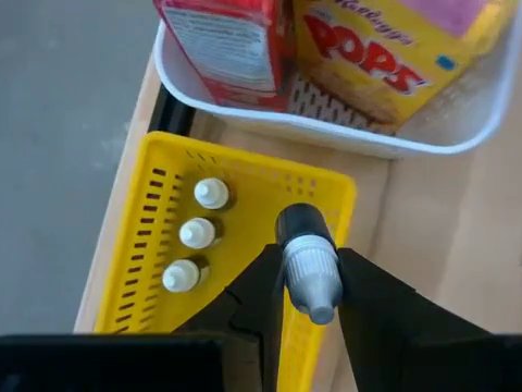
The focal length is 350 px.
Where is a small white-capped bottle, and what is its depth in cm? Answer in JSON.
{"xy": [185, 272], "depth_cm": 19.5}
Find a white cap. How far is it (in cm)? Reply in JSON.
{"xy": [198, 230], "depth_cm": 19.3}
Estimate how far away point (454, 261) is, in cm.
22.0
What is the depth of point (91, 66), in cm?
113.0
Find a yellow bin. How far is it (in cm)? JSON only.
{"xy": [159, 194], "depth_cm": 20.4}
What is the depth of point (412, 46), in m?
0.123
